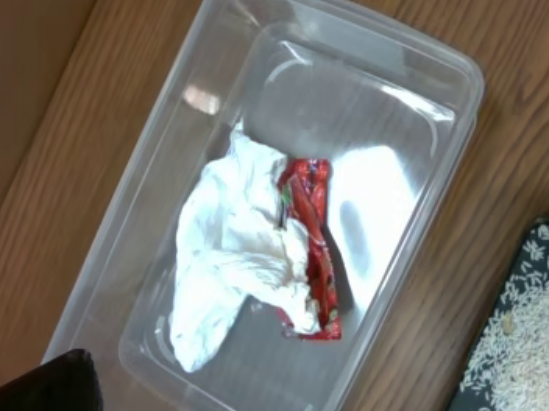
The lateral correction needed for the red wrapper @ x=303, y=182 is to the left.
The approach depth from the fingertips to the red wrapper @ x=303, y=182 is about 28.5 centimetres.
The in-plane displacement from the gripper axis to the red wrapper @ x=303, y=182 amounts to 2.9 centimetres left and 8.2 centimetres down.
